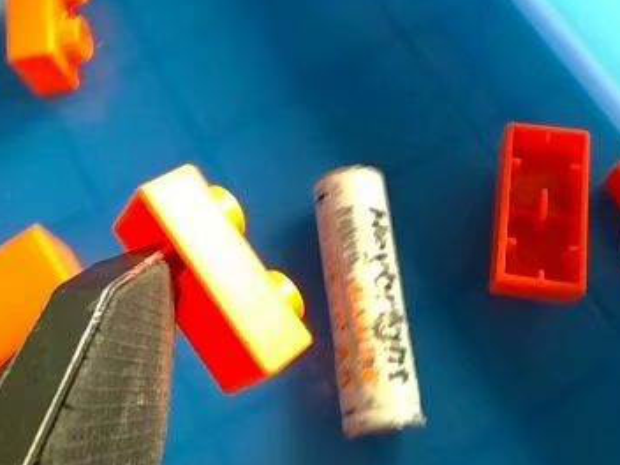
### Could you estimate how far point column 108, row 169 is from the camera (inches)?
Roughly 5.8 inches from the viewpoint.

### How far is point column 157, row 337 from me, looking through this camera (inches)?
The camera is 3.5 inches from point column 157, row 337.

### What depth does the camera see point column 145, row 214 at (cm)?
Maybe 9.9 centimetres.

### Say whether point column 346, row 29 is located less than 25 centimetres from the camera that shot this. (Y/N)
Y

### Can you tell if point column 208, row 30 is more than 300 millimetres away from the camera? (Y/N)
N

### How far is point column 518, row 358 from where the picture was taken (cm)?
I'd say 12.8 centimetres.

